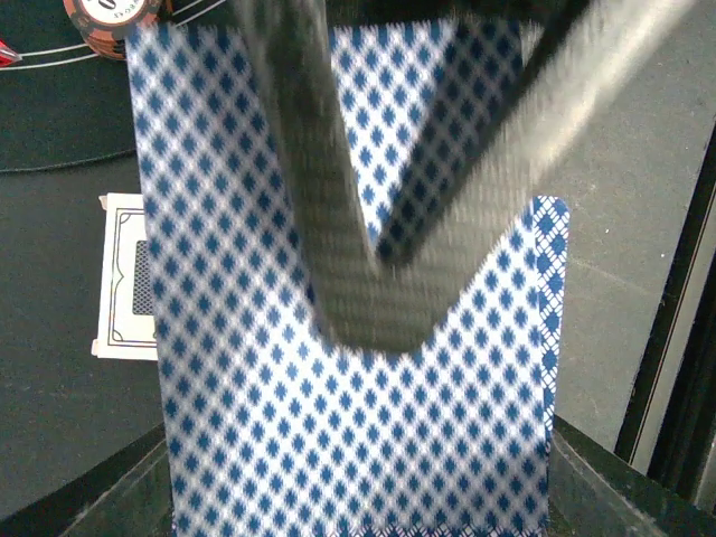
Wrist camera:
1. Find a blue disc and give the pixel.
I don't see the blue disc anywhere in the frame.
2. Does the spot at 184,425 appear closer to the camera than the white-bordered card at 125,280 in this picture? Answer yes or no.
Yes
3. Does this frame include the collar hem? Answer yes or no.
No
